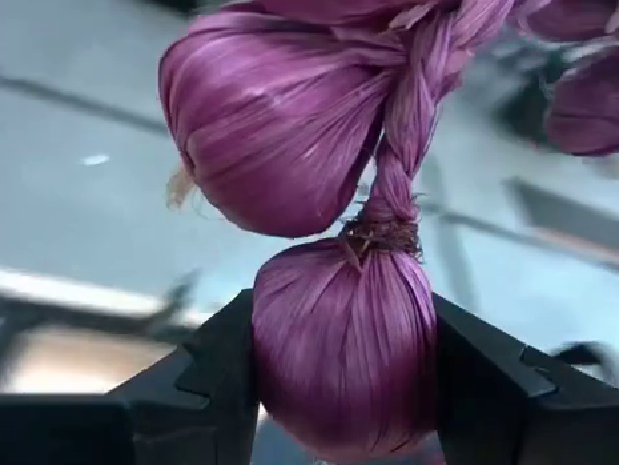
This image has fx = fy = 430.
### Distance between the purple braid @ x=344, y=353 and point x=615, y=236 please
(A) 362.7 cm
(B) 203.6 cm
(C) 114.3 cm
(A)

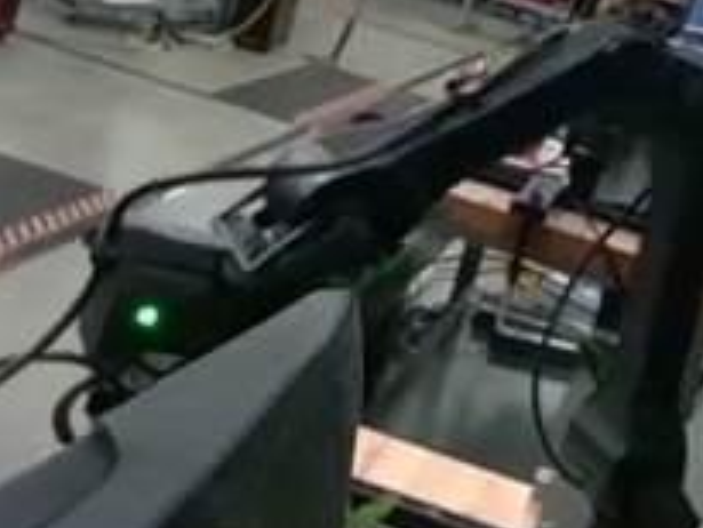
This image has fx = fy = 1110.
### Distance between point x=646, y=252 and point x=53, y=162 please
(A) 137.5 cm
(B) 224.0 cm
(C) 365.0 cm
(C)

